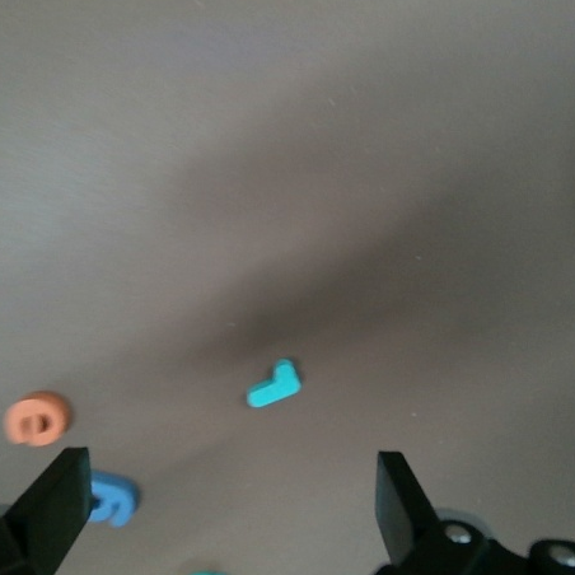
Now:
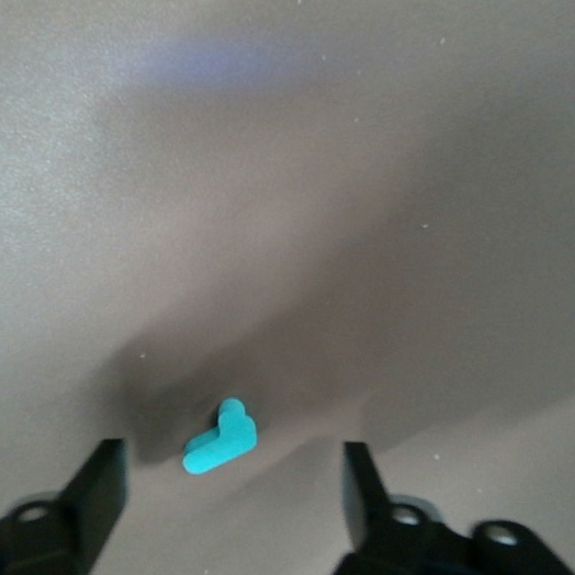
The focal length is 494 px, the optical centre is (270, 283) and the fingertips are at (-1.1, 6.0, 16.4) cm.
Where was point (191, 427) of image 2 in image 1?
[254, 375]
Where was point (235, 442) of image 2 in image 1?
[286, 385]
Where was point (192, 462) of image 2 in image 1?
[254, 399]
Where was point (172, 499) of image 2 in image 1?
[239, 424]
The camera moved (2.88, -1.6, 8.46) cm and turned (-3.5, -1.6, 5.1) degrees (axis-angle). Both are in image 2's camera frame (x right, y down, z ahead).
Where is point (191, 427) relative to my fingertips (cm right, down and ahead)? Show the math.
Match in image 1: (254, 375)
Lens distortion: small
Without the rotation = (254, 375) rotated by (3.5, 1.6, -5.1) degrees = (275, 345)
Shift in x = 275 - 191 = 84 px
Pixels from centre = 275 - 270 = 5 px
Depth = (focal length · move right - pixels from centre · move ahead) / shift = (494 · 2.88 - 5 · 8.46) / 84 = (1422.72 - 42.3) / 84 = 1380.42 / 84 = 16.4 cm
Right of the camera = (x - centre x) · depth / focal length = (191 - 270) · 16.4 / 494 = -2.6 cm
Down from the camera = (y - centre y) · depth / focal length = (427 - 283) · 16.4 / 494 = 4.8 cm
From the fingertips = (right, down, depth) - fingertips = (-2.6, 4.8, 16.4) - (-1.1, 6.0, 16.4) = (-1.5, -1.2, 0.0) cm
Is that point where the fingertips would close? maybe
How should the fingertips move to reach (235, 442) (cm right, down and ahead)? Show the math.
Match in image 1: (286, 385)
Lens distortion: small
Without the rotation = (286, 385) rotated by (3.5, 1.6, -5.1) degrees = (307, 352)
Shift in y = 352 - 442 = -90 px
Pixels from centre = 352 - 283 = 69 px
Depth = (focal length · move down - pixels from centre · move ahead) / shift = (494 · (-1.6) - 69 · 8.46) / (-90) = (-790.4 - 583.74) / (-90) = -1374.14 / (-90) = 15.3 cm
Right of the camera = (x - centre x) · depth / focal length = (235 - 270) · 15.3 / 494 = -1.1 cm
Down from the camera = (y - centre y) · depth / focal length = (442 - 283) · 15.3 / 494 = 4.9 cm
From the fingertips = (right, down, depth) - fingertips = (-1.1, 4.9, 15.3) - (-1.1, 6.0, 16.4) = (0.0, -1.1, -1.1) cm
Is that point where the fingertips would close? maybe
